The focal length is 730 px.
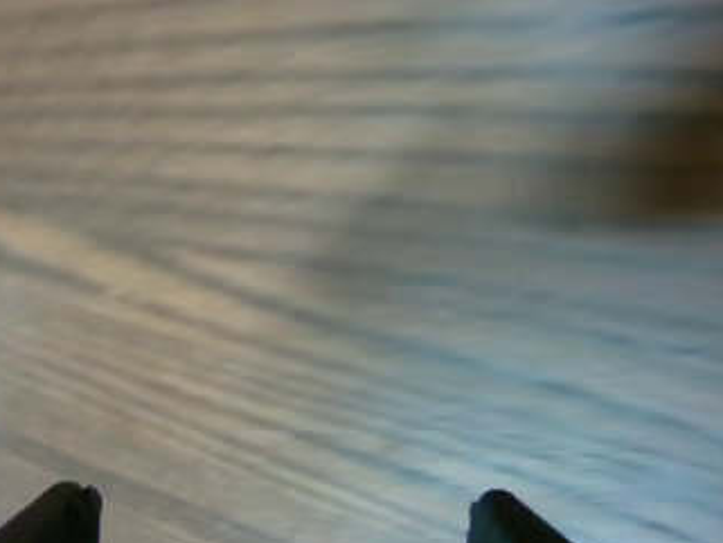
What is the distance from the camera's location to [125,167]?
0.15 m

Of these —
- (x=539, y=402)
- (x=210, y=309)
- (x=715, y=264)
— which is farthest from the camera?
(x=210, y=309)

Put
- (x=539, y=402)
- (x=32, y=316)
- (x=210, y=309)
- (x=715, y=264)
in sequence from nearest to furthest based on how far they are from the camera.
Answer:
(x=715, y=264) → (x=539, y=402) → (x=210, y=309) → (x=32, y=316)

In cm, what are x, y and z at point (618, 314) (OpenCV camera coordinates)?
(4.2, 0.7, 12.6)

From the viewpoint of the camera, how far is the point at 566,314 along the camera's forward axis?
12.9 cm

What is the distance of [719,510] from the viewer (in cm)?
13.3

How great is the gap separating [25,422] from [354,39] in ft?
0.49

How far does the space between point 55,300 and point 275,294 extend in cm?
6.6

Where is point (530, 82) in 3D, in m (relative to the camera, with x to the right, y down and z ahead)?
(0.026, -0.030, 0.117)

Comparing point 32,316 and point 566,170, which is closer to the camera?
point 566,170

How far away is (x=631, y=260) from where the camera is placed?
12.2cm

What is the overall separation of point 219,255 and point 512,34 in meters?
0.07

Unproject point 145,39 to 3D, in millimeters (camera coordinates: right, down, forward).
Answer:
(-43, -46, 140)

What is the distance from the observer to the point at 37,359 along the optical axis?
19.1 centimetres

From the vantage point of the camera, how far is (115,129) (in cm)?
15.1

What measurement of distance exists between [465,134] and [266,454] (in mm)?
90

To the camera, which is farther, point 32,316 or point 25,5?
point 32,316

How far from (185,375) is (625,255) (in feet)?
0.33

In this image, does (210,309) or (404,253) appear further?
(210,309)

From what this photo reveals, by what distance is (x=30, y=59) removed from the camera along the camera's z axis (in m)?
0.15

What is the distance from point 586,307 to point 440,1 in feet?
0.18

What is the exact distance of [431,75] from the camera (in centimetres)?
12.2

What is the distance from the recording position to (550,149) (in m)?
0.12
